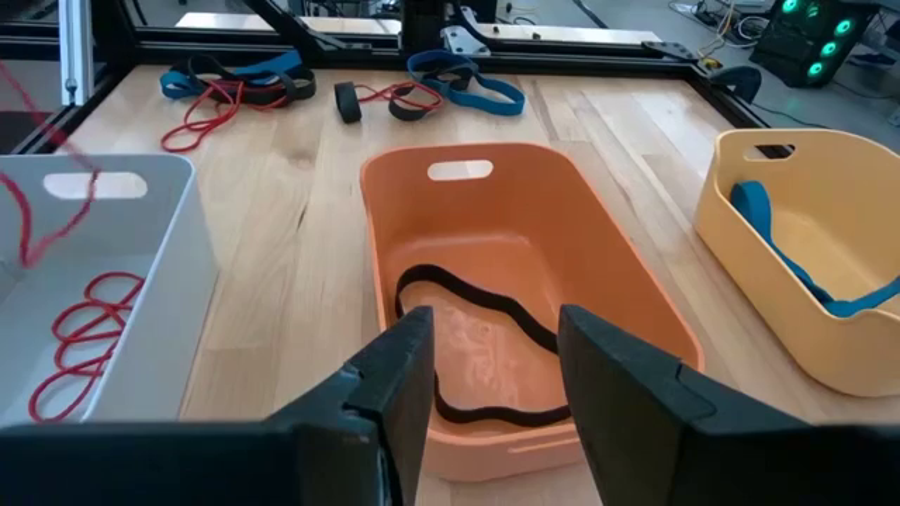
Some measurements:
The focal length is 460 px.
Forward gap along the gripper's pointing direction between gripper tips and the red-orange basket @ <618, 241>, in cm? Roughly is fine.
approximately 15 centimeters
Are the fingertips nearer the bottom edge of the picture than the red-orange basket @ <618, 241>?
yes
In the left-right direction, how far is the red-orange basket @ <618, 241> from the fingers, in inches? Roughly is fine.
3 inches to the right
